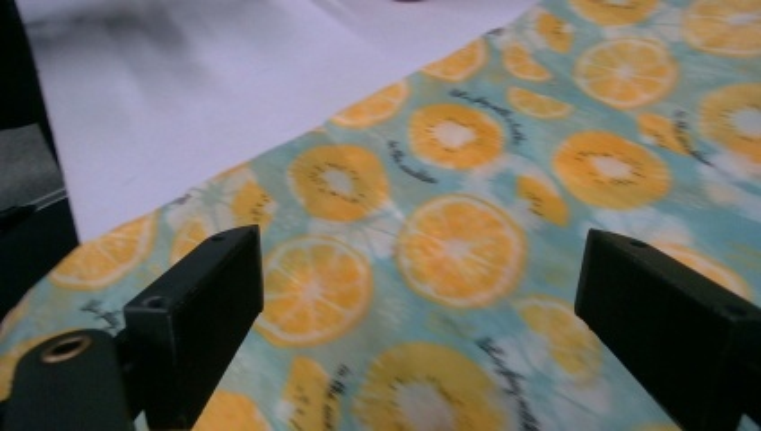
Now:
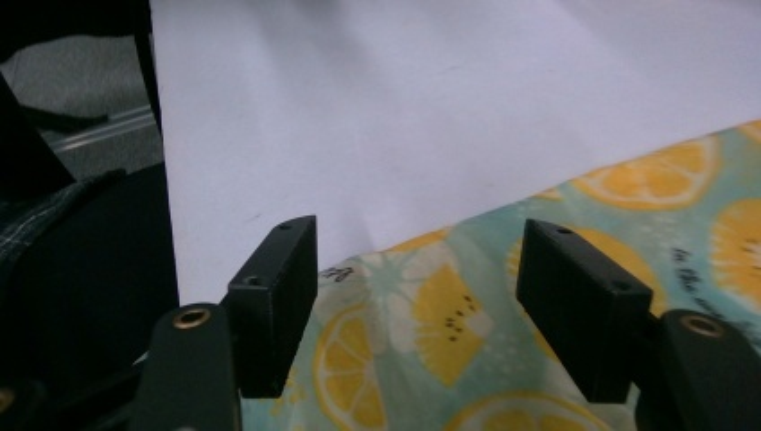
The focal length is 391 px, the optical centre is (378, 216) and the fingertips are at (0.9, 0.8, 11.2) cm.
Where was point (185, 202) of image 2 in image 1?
[78, 184]
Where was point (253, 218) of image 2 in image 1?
[130, 180]
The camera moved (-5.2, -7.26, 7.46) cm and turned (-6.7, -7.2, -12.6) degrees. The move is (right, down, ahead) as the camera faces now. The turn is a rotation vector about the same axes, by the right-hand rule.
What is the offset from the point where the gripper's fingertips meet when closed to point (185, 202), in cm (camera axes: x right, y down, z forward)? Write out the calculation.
Same point in image 1: (78, 184)
Lens distortion: small
Corrected for the turn = (78, 184) rotated by (6.7, 7.2, 12.6) degrees = (161, 86)
Disparity in y = 86 − 202 = -116 px
Pixels from centre = 86 − 216 = -130 px
Depth = (focal length × move down − pixels from centre × move ahead) / disparity = (391 × (-7.26) − (-130) × 7.46) / (-116) = (-2838.66 − (-969.8)) / (-116) = -1868.86 / (-116) = 16.1 cm
Right of the camera = (x − centre x) × depth / focal length = (185 − 378) × 16.1 / 391 = -7.9 cm
Down from the camera = (y − centre y) × depth / focal length = (202 − 216) × 16.1 / 391 = -0.6 cm
From the fingertips = (right, down, depth) − fingertips = (-7.9, -0.6, 16.1) − (0.9, 0.8, 11.2) = (-8.8, -1.4, 4.9) cm
Between the fingers? no
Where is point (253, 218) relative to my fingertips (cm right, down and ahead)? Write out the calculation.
Same point in image 1: (130, 180)
Lens distortion: small
Corrected for the turn = (130, 180) rotated by (6.7, 7.2, 12.6) degrees = (207, 91)
Disparity in y = 91 − 218 = -127 px
Pixels from centre = 91 − 216 = -125 px
Depth = (focal length × move down − pixels from centre × move ahead) / disparity = (391 × (-7.26) − (-125) × 7.46) / (-127) = (-2838.66 − (-932.5)) / (-127) = -1906.16 / (-127) = 15.0 cm
Right of the camera = (x − centre x) × depth / focal length = (253 − 378) × 15.0 / 391 = -4.8 cm
Down from the camera = (y − centre y) × depth / focal length = (218 − 216) × 15.0 / 391 = 0.1 cm
From the fingertips = (right, down, depth) − fingertips = (-4.8, 0.1, 15.0) − (0.9, 0.8, 11.2) = (-5.7, -0.7, 3.8) cm
Between the fingers? no
